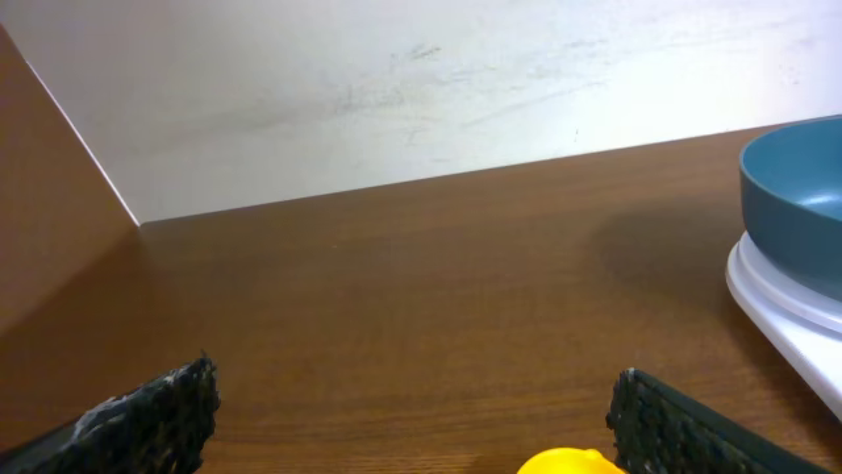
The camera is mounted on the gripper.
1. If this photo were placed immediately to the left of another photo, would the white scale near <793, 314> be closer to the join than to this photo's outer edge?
Yes.
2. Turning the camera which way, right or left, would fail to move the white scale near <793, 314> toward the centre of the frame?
Left.
